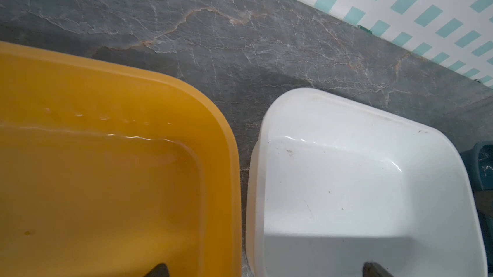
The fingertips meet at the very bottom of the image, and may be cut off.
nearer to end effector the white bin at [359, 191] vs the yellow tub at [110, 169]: the yellow tub
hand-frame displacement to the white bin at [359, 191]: right 11.5 cm; down 4.4 cm; forward 13.4 cm
